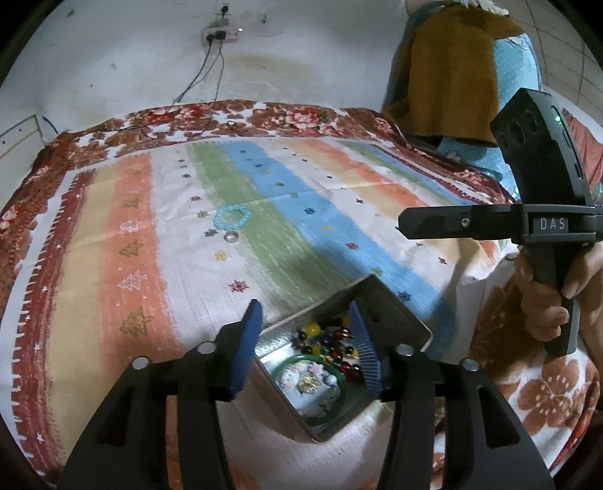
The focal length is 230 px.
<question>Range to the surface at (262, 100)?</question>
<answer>102.7 cm.</answer>
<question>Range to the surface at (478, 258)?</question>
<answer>34.5 cm.</answer>
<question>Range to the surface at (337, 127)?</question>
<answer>107.6 cm.</answer>
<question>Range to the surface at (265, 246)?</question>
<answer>34.1 cm.</answer>
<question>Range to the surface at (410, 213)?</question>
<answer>12.4 cm.</answer>
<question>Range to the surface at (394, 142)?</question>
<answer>114.5 cm.</answer>
